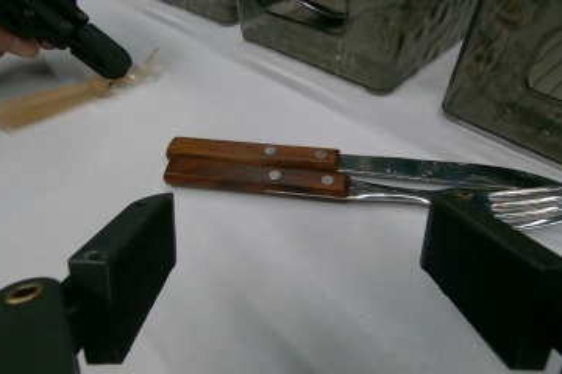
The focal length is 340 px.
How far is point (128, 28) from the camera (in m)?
0.34
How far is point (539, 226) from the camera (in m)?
0.14
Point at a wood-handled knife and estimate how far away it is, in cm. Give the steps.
Location: (255, 153)
Endpoints: (167, 151), (550, 180)
Apparent size = √((550 - 167)² + (180 - 151)²) = 384 px
Physical size ≈ 19.2 cm
Distance from the camera = focal length · physical size / apparent size = 340 · 19.2 / 384 = 17.0 cm
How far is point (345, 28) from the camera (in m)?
0.21
